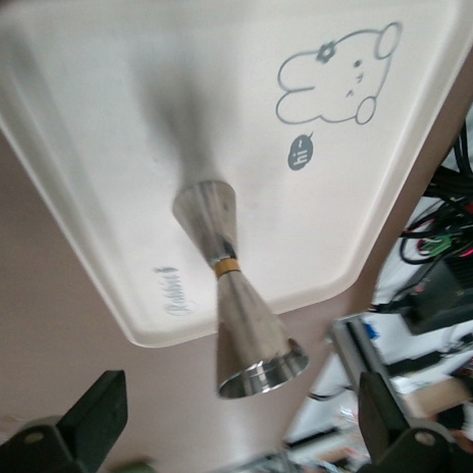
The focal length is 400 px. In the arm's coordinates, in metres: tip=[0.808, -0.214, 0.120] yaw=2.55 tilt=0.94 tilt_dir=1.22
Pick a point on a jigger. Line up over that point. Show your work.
Jigger: pixel (233, 303)
Spot straight below the gripper: (232, 361)
Gap right in the image: about 0.009 m
Gap up in the image: about -0.002 m
Image right, in the arm's axes = (cos(yaw), sin(yaw)) = (cos(2.55), sin(2.55)) = (-0.830, 0.558)
Image up, in the arm's axes = (-sin(yaw), cos(yaw)) = (-0.558, -0.830)
Move = gap right * image right + gap up * image up = 0.009 * (-0.830, 0.558) + (-0.002) * (-0.558, -0.830) = (-0.006, 0.007) m
New position = tip + move = (0.808, -0.214) + (-0.006, 0.007) = (0.802, -0.207) m
Length of the move = sqrt((-0.006)^2 + 0.007^2) = 0.009 m
Lined up before the move (within 0.02 m)? 0.009 < 0.02, so yes
